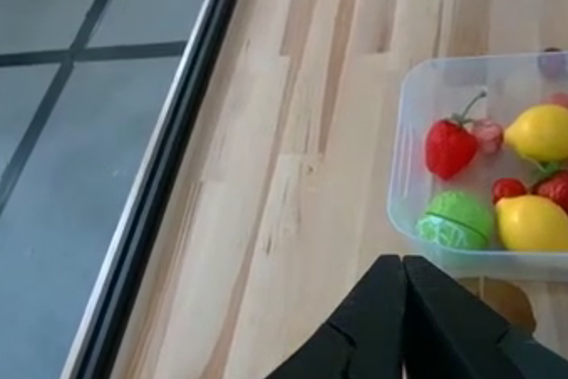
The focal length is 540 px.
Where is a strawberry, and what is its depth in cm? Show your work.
Position in the image: (453, 148)
Edges: (430, 130), (473, 136)
Apparent size = √((473 - 430)² + (136 - 130)²) = 43 px
Real size ≈ 3.4 cm
Depth = focal length × real size / apparent size = 540 × 3.4 / 43 = 42.7 cm
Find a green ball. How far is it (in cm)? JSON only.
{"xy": [458, 218], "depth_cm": 37.7}
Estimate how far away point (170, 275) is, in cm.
43.9
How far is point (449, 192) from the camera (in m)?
0.385
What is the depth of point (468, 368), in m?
0.064
